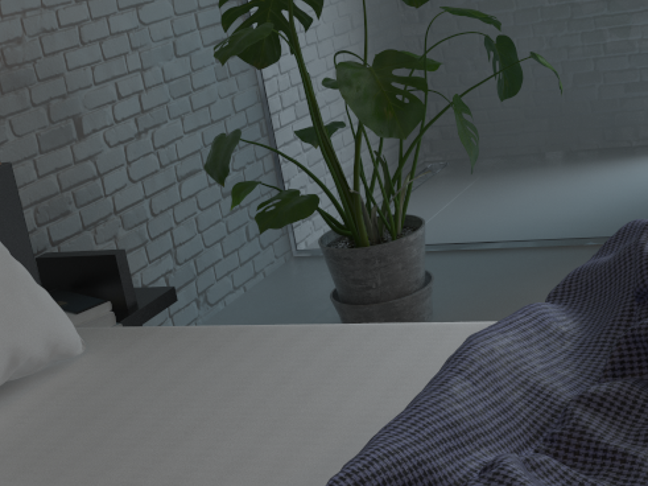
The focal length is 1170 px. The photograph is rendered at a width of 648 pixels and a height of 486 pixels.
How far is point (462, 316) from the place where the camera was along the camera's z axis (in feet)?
10.9

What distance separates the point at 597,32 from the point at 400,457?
2.50m

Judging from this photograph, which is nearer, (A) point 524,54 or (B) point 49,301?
(B) point 49,301

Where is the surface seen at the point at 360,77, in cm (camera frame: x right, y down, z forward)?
(9, -39, 273)

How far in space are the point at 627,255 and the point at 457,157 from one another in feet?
6.97

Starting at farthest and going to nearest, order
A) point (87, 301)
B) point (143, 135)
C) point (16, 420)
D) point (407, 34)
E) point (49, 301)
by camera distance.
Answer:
point (407, 34)
point (143, 135)
point (87, 301)
point (49, 301)
point (16, 420)

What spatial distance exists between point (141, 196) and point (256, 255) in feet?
2.11

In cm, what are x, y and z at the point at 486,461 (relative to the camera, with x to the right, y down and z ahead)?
(18, 24, 130)

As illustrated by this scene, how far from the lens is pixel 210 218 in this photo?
12.4 ft

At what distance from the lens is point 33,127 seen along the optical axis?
122 inches

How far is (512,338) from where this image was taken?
61.9 inches

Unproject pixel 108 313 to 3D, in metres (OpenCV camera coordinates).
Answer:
(-0.50, 0.16, 2.83)

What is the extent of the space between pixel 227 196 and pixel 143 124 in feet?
1.57

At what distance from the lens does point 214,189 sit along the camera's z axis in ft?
12.5

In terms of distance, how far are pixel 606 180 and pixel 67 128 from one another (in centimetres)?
162

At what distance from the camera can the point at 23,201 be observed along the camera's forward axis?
3.05 m

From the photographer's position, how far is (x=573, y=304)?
1.77m

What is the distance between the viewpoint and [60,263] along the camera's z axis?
3.03 metres

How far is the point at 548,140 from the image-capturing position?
143 inches

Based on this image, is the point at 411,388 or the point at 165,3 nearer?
the point at 411,388

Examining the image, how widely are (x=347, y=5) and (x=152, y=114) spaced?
757mm

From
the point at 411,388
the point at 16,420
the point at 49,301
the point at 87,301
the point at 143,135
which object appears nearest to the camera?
the point at 411,388

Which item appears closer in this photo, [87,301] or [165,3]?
[87,301]
